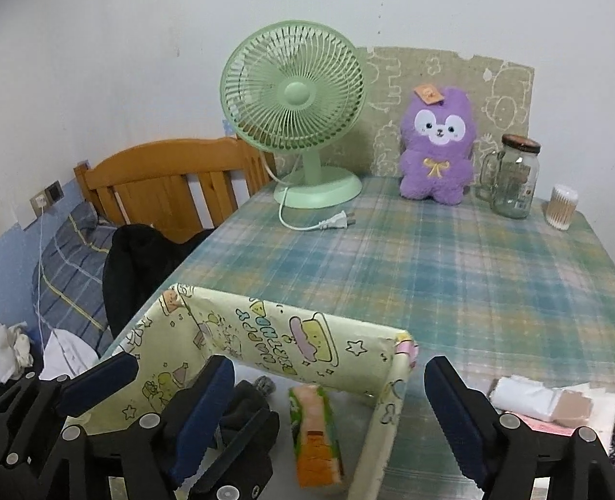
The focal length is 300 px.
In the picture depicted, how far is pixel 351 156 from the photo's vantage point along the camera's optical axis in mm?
628

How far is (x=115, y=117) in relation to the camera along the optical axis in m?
0.78

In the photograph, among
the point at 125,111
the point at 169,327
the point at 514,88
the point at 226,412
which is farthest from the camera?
the point at 125,111

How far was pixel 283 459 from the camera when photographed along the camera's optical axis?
187 millimetres

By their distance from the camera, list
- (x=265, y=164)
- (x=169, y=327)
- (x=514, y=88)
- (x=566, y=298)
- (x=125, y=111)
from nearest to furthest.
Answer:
(x=169, y=327)
(x=566, y=298)
(x=514, y=88)
(x=265, y=164)
(x=125, y=111)

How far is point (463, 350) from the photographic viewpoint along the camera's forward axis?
0.831 feet

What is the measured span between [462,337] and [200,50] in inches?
30.87

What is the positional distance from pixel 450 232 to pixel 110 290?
2.718 ft

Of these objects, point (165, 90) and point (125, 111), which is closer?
point (165, 90)

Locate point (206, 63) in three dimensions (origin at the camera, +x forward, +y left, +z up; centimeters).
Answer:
(59.2, 25.1, 46.0)

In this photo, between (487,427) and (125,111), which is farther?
(125,111)

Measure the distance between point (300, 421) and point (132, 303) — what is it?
0.70 meters

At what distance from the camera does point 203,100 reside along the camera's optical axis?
2.147 ft

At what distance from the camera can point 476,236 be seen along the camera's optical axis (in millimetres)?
404

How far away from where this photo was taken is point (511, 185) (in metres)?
0.41

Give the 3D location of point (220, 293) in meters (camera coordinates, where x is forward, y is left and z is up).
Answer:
(0.219, 0.067, -0.032)

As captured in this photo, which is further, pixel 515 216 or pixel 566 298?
pixel 515 216

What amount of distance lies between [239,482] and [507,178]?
0.54m

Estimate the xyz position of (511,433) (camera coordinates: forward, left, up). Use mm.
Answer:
(57, -57, -50)

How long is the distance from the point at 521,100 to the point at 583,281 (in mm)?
357

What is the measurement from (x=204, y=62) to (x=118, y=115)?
412 mm

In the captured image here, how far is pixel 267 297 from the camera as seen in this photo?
355mm

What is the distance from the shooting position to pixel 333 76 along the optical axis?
37.7 centimetres
